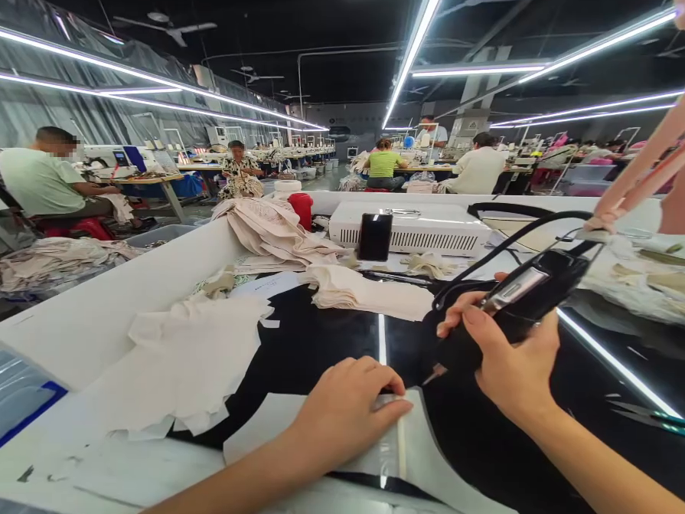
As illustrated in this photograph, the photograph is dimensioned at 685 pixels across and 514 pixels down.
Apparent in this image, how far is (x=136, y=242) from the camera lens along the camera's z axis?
1.490 m

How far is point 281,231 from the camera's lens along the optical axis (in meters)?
0.577

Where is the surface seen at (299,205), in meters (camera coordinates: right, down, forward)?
(-0.128, -0.200, 0.682)

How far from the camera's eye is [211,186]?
359.8cm

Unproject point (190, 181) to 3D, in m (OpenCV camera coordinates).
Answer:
(-1.612, -1.068, 2.360)

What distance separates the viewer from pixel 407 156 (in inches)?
117.88

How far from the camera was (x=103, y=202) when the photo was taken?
1.781m

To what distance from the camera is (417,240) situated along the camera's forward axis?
63.9 cm

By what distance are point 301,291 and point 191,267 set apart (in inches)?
8.94

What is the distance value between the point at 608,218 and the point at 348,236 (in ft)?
1.663

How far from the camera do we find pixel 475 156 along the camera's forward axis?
8.057 ft

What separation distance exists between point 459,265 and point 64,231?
3085 mm

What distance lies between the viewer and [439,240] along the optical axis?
637 mm

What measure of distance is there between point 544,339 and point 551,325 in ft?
0.052

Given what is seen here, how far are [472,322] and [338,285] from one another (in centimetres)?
23.3

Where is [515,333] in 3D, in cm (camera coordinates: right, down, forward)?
(14.0, 8.3, 20.8)

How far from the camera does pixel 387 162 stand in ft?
9.101
